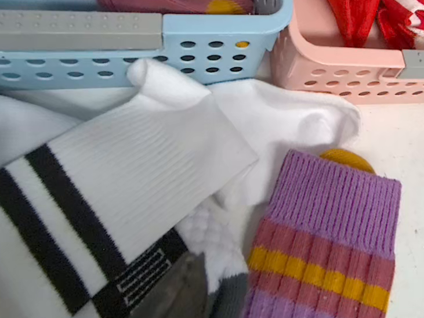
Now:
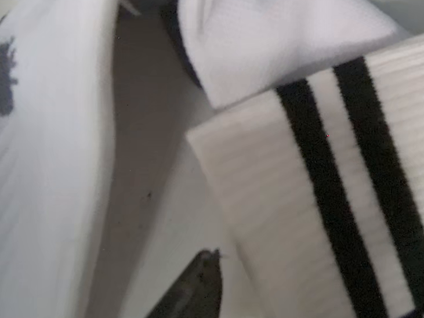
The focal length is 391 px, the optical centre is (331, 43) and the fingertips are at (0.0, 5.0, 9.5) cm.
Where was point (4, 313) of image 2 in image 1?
out of view
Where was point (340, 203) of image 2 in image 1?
[42, 235]
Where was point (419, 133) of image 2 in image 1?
[92, 174]
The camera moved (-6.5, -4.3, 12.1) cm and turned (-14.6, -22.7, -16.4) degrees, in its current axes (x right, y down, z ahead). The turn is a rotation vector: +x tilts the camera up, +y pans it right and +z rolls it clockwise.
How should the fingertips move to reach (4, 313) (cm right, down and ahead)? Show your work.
Match in image 1: out of view, so can't triangulate
Depth ~ 10.3 cm
Right of the camera ~ -8.6 cm
Down from the camera ~ 6.7 cm
Offset = (right, down, depth) - fingertips = (-8.6, 6.7, 10.3) - (0.0, 5.0, 9.5) = (-8.6, 1.7, 0.8) cm
Would closing now pinch that exact spot? no
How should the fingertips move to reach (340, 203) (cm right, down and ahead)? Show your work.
Match in image 1: (42, 235)
Lens distortion: small
Corrected for the turn = (42, 235) rotated by (14.6, 22.7, 16.4) degrees = (225, 53)
Parallax in y = 53 - 203 = -150 px
Pixels from centre = 53 - 43 = 10 px
Depth = (focal length * move down - pixels from centre * move ahead) / parallax = (391 * (-4.3) - 10 * 12.1) / (-150) = (-1681.3 - 121) / (-150) = -1802.3 / (-150) = 12.0 cm
Right of the camera ~ 0.3 cm
Down from the camera ~ 4.6 cm
Offset = (right, down, depth) - fingertips = (0.3, 4.6, 12.0) - (0.0, 5.0, 9.5) = (0.3, -0.4, 2.5) cm
Would closing now pinch that exact spot? no
